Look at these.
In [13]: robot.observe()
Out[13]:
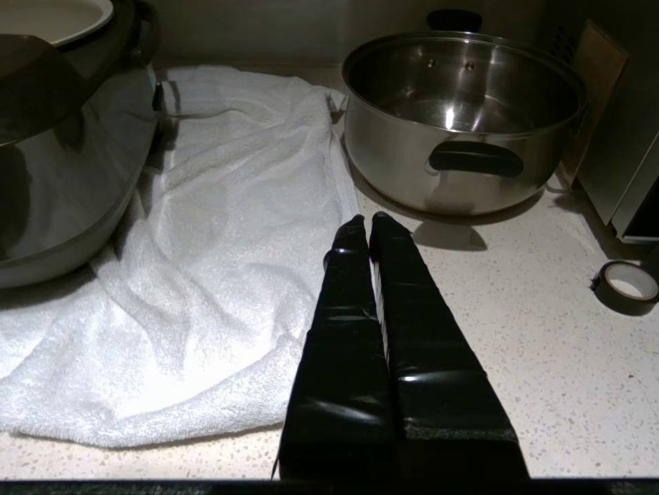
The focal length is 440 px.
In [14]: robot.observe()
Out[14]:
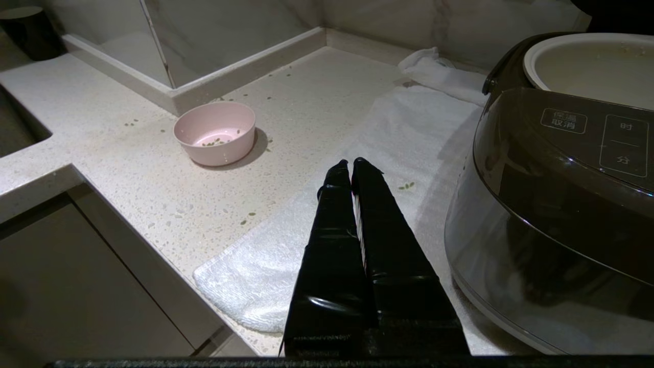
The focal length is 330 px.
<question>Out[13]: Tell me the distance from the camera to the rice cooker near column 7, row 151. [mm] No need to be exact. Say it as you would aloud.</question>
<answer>two hundred seventy-nine millimetres</answer>
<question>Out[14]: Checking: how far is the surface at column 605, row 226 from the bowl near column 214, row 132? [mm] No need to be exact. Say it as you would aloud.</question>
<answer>five hundred six millimetres</answer>
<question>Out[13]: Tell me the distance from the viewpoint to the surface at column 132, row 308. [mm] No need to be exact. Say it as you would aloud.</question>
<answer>three hundred seventy millimetres</answer>
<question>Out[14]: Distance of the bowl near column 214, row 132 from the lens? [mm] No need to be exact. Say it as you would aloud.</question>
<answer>five hundred thirty-four millimetres</answer>
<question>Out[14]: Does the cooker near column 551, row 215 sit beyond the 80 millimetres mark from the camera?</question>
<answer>yes</answer>
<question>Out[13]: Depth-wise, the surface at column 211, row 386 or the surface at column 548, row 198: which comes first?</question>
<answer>the surface at column 211, row 386</answer>
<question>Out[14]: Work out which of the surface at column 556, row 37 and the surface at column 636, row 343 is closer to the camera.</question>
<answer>the surface at column 636, row 343</answer>
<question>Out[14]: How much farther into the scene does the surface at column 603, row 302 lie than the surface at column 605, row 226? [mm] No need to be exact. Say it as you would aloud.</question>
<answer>twenty-four millimetres</answer>
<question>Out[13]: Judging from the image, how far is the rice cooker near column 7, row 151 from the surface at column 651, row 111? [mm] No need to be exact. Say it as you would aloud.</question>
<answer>four hundred ninety-five millimetres</answer>
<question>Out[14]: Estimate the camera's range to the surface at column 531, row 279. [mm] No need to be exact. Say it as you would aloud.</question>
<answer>two hundred eight millimetres</answer>
